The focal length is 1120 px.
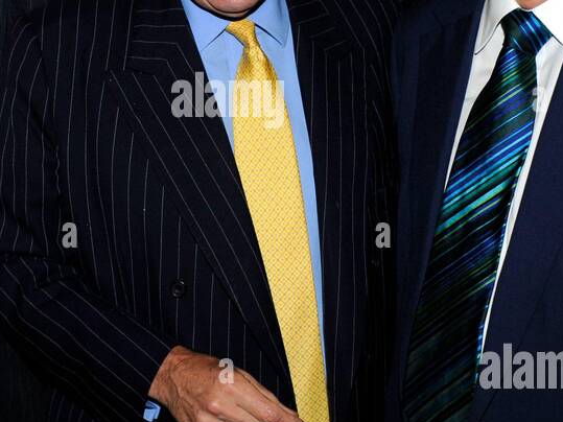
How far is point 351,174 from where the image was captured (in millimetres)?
1959

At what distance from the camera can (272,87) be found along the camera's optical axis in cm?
197

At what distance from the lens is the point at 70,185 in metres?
1.88

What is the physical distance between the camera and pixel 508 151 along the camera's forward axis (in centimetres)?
179

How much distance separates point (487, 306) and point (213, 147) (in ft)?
1.67

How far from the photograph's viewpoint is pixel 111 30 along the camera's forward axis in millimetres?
1960

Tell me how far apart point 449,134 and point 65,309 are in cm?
71

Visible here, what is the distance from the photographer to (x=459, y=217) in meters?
1.82

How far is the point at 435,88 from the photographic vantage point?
6.48ft

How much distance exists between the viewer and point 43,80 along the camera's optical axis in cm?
191

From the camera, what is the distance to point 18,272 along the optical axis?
187 centimetres

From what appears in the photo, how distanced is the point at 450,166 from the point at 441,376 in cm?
35

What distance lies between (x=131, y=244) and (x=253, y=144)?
27 cm

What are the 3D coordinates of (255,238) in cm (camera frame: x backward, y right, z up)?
(-184, -4, -5)

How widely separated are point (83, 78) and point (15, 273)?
35 centimetres

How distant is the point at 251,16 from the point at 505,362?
770mm

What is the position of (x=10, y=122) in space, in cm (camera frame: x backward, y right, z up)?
(-192, -47, 15)

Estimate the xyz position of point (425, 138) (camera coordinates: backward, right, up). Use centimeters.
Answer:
(-195, 25, 13)
